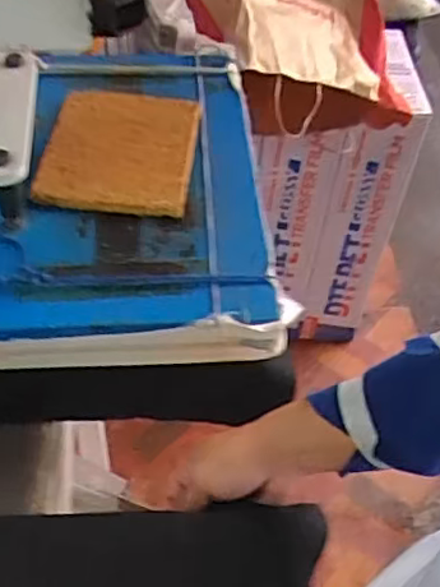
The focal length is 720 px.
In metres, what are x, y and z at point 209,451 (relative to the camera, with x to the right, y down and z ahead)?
(-0.008, 0.127, 0.568)

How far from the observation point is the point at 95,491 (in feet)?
3.694

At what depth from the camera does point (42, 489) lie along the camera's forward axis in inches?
26.09

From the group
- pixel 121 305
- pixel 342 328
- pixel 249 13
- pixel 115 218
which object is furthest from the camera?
pixel 342 328

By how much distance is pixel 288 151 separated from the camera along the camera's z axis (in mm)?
1436

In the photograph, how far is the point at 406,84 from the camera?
1.488 metres

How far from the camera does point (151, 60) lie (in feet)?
2.842

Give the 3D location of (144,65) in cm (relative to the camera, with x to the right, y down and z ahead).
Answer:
(-8.4, -24.7, 85.1)

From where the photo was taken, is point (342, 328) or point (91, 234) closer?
point (91, 234)

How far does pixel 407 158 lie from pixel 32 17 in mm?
1103

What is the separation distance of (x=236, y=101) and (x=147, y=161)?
0.157m

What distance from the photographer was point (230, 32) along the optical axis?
1282 mm

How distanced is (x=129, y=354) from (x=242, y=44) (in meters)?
0.775

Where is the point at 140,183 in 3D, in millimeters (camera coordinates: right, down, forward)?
(-75, -100, 704)

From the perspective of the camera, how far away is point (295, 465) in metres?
0.551

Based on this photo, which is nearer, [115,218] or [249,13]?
[115,218]

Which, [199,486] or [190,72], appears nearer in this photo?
[199,486]

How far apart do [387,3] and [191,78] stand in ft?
3.683

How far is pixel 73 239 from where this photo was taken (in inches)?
25.82

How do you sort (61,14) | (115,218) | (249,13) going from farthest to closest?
1. (249,13)
2. (115,218)
3. (61,14)

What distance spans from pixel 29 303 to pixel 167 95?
0.328 m

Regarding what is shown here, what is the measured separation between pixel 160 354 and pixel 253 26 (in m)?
0.750

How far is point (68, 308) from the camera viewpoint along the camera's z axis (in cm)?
59.7
